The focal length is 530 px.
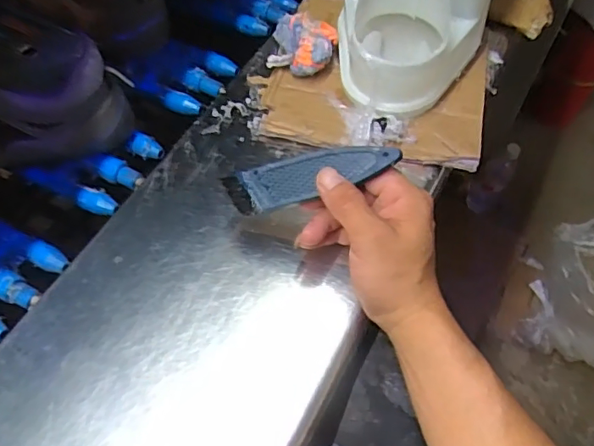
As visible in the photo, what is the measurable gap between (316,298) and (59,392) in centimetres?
19.5

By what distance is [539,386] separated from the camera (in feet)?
3.541

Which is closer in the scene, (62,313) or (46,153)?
(62,313)

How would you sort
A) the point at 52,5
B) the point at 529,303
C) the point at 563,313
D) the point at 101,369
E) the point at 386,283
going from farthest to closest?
the point at 529,303 → the point at 563,313 → the point at 52,5 → the point at 101,369 → the point at 386,283

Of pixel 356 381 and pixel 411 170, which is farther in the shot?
pixel 411 170

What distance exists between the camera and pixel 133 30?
20.77 inches

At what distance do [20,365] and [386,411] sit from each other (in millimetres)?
272

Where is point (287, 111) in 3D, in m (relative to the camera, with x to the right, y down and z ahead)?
(-0.009, -0.105, 0.497)

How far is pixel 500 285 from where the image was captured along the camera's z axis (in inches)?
45.89

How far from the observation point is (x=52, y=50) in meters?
0.421

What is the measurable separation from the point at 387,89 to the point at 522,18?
0.209 metres

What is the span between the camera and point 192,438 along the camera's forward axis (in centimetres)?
36.1

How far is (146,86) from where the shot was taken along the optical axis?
0.570m

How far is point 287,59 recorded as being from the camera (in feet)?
1.687

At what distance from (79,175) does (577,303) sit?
2.675 ft

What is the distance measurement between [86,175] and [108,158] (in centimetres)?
2.9

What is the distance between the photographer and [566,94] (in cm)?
129.0

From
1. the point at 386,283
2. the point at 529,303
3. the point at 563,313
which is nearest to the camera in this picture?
the point at 386,283

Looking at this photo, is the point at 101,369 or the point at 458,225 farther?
the point at 458,225

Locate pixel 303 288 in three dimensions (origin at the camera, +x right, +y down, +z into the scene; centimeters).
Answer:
(0.5, 5.1, 40.9)

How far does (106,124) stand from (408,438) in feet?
1.219

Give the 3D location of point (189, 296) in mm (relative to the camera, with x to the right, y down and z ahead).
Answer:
(-83, 57, 410)

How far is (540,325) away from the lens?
41.20 inches
